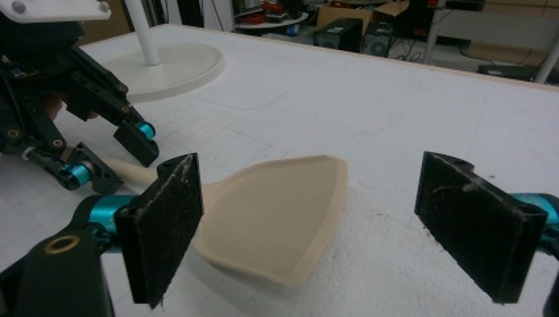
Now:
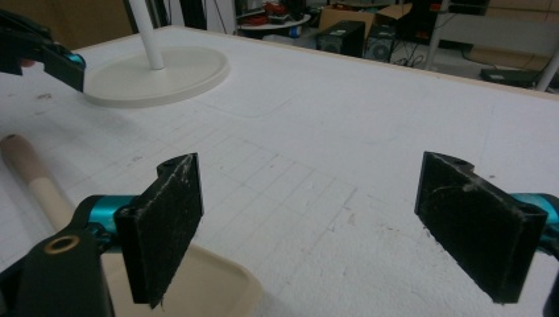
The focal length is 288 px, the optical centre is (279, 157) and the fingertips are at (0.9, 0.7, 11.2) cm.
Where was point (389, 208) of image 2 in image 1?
[379, 194]
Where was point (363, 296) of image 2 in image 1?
[351, 277]
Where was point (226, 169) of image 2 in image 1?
[219, 160]
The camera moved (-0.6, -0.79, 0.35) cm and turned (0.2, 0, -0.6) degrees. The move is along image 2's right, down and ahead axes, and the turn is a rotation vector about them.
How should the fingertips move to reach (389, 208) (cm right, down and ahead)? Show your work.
Match in image 1: (379, 194)
Lens distortion: small
With the camera's turn undone = (379, 194) rotated by (-0.2, 0, 0.6) degrees = (379, 196)
Parallax in y = 196 - 208 = -12 px
Pixels from centre = 196 - 157 = 39 px
Depth = (focal length * move down - pixels from centre * move ahead) / parallax = (288 * (-0.79) - 39 * 0.35) / (-12) = (-227.52 - 13.65) / (-12) = -241.17 / (-12) = 20.1 cm
Right of the camera = (x - centre x) * depth / focal length = (389 - 279) * 20.1 / 288 = 7.7 cm
Down from the camera = (y - centre y) * depth / focal length = (208 - 157) * 20.1 / 288 = 3.6 cm
Offset = (right, down, depth) - fingertips = (7.7, 3.6, 20.1) - (0.9, 0.7, 11.2) = (6.8, 2.9, 8.9) cm
Between the fingers? no
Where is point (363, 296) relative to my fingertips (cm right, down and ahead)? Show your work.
Match in image 1: (351, 277)
Lens distortion: small
With the camera's turn undone = (351, 277) rotated by (-0.2, 0, 0.6) degrees = (350, 279)
Parallax in y = 279 - 296 = -17 px
Pixels from centre = 279 - 157 = 122 px
Depth = (focal length * move down - pixels from centre * move ahead) / parallax = (288 * (-0.79) - 122 * 0.35) / (-17) = (-227.52 - 42.7) / (-17) = -270.22 / (-17) = 15.9 cm
Right of the camera = (x - centre x) * depth / focal length = (363 - 279) * 15.9 / 288 = 4.6 cm
Down from the camera = (y - centre y) * depth / focal length = (296 - 157) * 15.9 / 288 = 7.7 cm
Offset = (right, down, depth) - fingertips = (4.6, 7.7, 15.9) - (0.9, 0.7, 11.2) = (3.7, 7.0, 4.7) cm
Between the fingers? no
